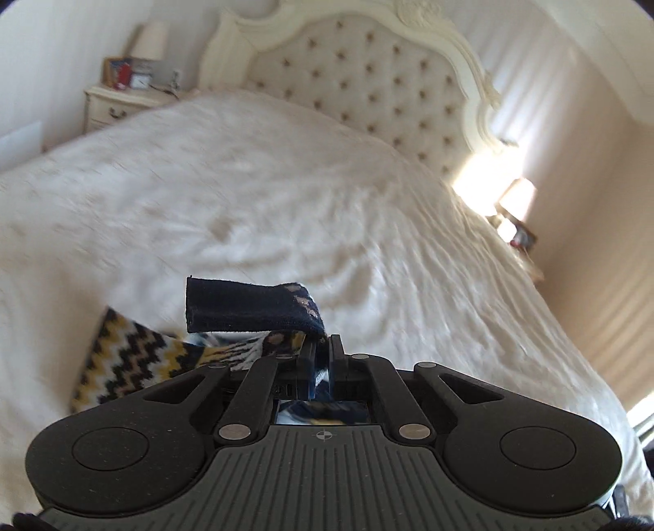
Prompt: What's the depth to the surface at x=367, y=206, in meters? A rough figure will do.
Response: 0.92 m.

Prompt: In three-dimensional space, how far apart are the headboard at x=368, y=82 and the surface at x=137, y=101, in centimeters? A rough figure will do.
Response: 115 cm.

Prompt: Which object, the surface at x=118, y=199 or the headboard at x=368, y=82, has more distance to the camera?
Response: The headboard at x=368, y=82.

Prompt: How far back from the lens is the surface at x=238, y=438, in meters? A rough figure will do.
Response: 0.06 m.

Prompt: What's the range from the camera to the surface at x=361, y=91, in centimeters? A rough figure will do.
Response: 135 cm.

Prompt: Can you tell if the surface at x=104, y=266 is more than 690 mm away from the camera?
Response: No.

